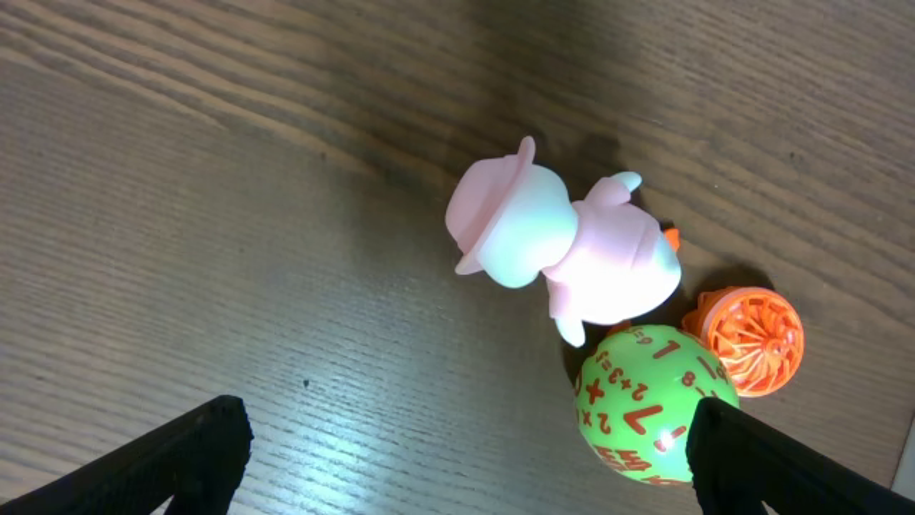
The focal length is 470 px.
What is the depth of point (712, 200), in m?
0.241
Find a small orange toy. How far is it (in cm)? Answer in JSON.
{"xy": [745, 321], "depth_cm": 21.6}
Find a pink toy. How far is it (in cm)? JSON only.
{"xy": [525, 233], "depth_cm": 18.1}
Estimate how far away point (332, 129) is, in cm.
22.0
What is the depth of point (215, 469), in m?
0.087
